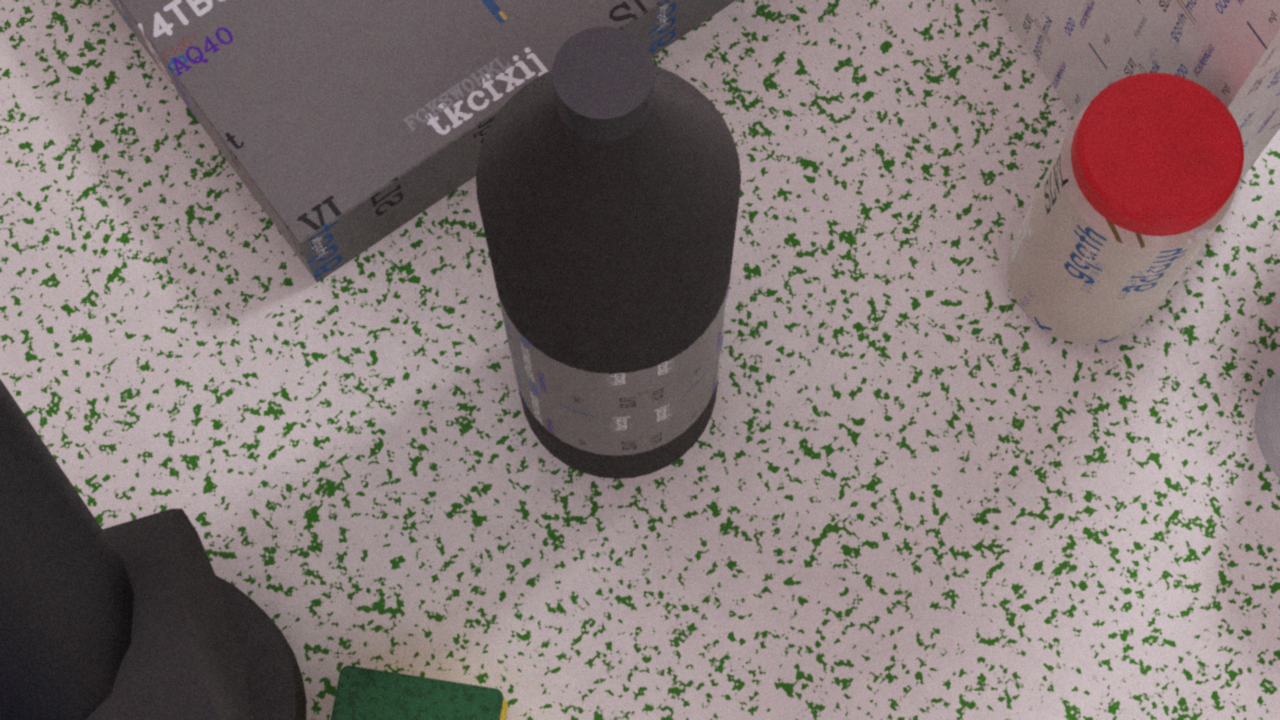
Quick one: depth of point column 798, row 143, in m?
roughly 0.903 m

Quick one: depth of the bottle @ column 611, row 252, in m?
roughly 0.618 m

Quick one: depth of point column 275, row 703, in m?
roughly 0.791 m

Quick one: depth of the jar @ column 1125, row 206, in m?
roughly 0.738 m

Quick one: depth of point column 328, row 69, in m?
roughly 0.861 m

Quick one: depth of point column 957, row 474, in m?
roughly 0.855 m

